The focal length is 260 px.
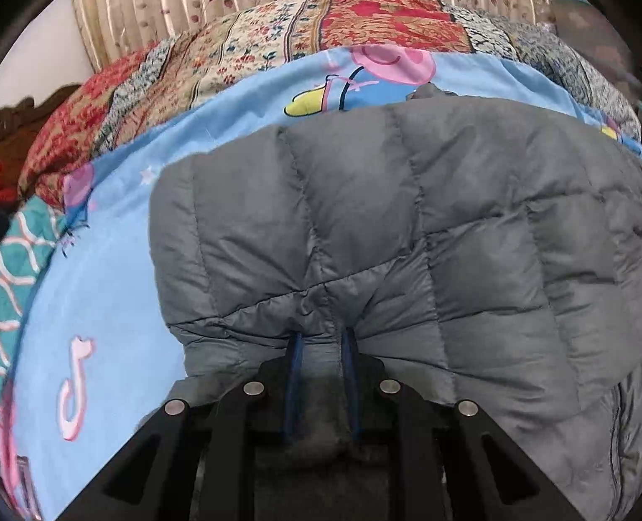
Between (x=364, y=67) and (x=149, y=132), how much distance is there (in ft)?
1.088

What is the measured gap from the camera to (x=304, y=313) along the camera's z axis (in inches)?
4.14

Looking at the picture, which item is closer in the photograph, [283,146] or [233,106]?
[283,146]

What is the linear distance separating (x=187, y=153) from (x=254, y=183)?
0.838ft

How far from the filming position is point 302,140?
0.366 feet

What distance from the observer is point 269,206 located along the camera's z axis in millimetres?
103

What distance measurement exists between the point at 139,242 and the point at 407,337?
259 mm

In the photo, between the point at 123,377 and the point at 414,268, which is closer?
the point at 414,268

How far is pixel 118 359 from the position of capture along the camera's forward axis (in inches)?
5.37

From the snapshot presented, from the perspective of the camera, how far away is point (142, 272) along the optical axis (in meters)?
0.188

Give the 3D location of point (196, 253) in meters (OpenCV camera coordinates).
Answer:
(-0.056, -0.004, 0.106)

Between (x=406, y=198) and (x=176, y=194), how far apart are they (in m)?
0.111

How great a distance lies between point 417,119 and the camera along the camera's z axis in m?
0.103

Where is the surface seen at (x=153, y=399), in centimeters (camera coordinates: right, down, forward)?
(-10.0, 8.1, 11.2)

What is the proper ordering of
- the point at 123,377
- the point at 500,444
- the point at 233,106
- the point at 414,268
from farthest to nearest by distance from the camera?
1. the point at 233,106
2. the point at 123,377
3. the point at 414,268
4. the point at 500,444

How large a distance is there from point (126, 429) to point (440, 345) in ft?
0.615

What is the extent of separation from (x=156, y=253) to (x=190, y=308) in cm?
3.5

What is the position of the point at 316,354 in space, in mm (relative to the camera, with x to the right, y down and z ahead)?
(-2, 41, 107)

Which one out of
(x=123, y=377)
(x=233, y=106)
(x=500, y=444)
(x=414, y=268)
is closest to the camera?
(x=500, y=444)

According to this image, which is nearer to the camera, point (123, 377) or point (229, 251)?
point (229, 251)

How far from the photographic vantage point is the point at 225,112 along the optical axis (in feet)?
0.893

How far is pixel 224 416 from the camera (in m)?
0.059

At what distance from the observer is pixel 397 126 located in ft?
0.345
